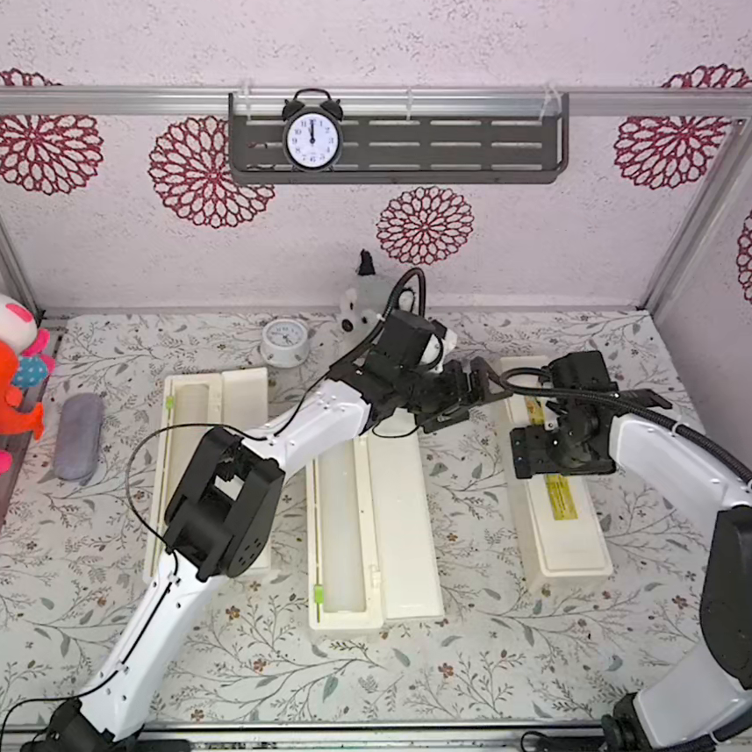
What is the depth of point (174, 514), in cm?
65.9
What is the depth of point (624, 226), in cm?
114.6
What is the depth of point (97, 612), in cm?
88.2
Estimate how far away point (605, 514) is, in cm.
97.4
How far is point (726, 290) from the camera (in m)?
1.072
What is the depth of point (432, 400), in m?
0.881
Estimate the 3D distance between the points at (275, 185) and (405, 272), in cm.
35.2
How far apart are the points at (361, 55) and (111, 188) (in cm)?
45.4
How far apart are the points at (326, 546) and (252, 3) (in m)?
0.722
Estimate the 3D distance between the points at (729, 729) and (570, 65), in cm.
83.2
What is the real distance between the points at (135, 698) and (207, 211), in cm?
76.7
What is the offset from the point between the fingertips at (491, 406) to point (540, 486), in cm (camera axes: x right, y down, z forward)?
4.8, 10.5, -6.8
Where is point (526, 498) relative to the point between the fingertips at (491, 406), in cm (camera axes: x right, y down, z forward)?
3.0, 12.2, -6.6
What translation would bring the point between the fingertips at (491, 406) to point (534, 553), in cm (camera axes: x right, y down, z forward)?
2.8, 18.6, -10.2
